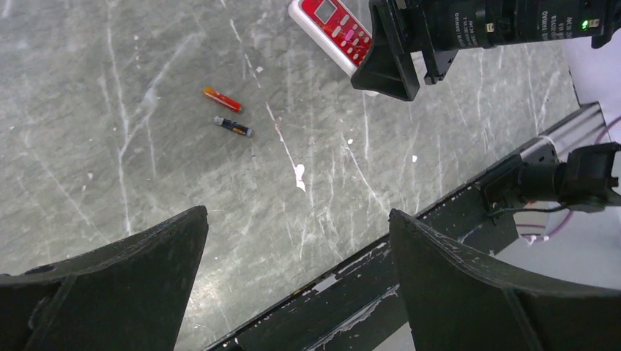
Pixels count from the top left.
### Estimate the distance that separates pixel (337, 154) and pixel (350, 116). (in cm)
5.4

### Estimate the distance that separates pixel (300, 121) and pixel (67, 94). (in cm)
23.5

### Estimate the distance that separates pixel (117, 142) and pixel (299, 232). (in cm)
21.4

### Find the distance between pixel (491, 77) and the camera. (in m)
0.518

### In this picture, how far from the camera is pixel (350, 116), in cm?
41.1

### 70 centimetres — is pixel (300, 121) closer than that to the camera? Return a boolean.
True

